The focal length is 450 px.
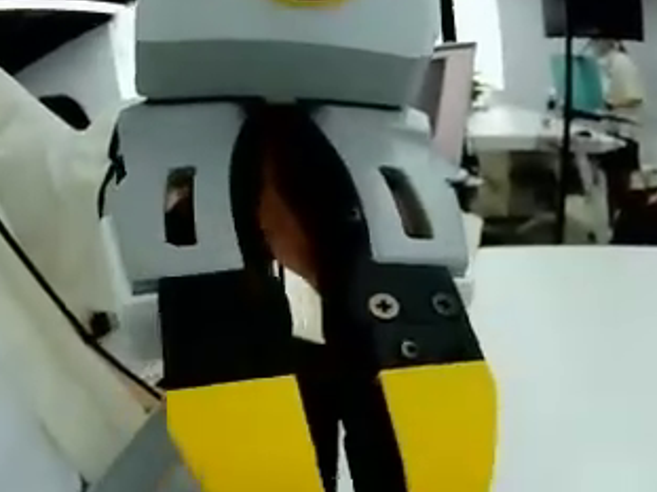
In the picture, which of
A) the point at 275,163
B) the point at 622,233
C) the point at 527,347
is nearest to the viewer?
the point at 275,163

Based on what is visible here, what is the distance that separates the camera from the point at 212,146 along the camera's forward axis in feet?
0.331

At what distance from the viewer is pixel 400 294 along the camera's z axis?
87 mm

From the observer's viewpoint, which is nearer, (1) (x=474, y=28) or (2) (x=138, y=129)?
(2) (x=138, y=129)

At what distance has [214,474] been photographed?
64 mm

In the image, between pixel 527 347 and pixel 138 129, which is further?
pixel 527 347

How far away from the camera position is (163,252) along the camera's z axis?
0.082 metres

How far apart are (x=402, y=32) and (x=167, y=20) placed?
56mm

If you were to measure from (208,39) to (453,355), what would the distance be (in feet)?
0.294

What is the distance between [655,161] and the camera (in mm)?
1907

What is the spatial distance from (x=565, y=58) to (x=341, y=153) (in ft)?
6.186

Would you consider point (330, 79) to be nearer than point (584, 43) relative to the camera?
Yes

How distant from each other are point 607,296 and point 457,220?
57.2 centimetres

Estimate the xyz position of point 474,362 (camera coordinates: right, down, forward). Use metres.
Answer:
(0.027, 0.021, 0.079)

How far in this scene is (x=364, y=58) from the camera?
0.350ft

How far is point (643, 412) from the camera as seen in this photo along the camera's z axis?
0.336 meters

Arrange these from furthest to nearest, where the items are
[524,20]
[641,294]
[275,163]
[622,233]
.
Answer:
[524,20], [622,233], [641,294], [275,163]

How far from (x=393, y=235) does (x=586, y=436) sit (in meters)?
0.359

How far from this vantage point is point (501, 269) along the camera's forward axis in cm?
64.7

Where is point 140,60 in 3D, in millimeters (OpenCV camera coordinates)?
(-46, -49, 98)

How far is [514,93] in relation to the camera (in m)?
4.128

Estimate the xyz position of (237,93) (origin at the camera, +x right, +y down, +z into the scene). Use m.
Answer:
(-0.024, -0.041, 0.112)

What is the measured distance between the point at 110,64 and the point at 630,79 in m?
4.654
